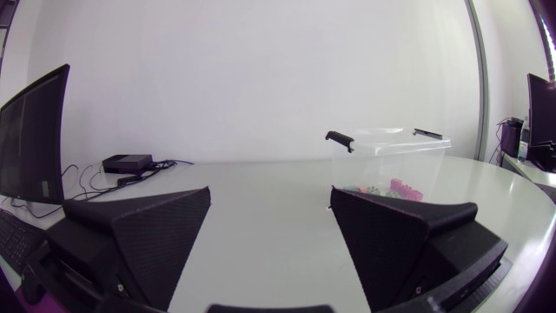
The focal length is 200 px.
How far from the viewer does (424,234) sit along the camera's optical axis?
0.04 meters

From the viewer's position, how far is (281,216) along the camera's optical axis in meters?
0.42

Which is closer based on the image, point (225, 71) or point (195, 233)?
point (195, 233)

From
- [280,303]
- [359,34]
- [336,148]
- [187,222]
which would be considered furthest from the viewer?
[359,34]

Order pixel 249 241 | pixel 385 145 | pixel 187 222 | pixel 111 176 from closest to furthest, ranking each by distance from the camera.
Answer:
pixel 187 222
pixel 385 145
pixel 249 241
pixel 111 176

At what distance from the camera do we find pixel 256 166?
0.77 metres

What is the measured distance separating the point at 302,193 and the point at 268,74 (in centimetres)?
47.5

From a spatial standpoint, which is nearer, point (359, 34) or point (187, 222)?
point (187, 222)

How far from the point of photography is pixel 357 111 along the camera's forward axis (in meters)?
0.78

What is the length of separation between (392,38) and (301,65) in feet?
1.60

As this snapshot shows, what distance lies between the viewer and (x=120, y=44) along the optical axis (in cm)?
69.1

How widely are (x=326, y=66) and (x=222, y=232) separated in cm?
70.1

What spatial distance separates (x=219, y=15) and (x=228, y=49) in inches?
6.62

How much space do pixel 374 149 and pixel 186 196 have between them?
0.957 ft

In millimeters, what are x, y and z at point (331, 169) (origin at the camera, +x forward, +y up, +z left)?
(705, -102, -230)

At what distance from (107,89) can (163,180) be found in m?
0.63

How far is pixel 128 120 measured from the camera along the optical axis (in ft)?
2.53

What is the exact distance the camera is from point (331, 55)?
0.73m

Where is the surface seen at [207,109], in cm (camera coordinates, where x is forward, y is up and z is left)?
(77.2, 13.0, 25.7)

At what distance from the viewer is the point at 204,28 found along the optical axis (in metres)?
0.70

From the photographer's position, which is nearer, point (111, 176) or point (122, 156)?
point (111, 176)

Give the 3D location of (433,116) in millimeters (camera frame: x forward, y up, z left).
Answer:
(785, 133, -877)

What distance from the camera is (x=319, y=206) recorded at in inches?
17.88
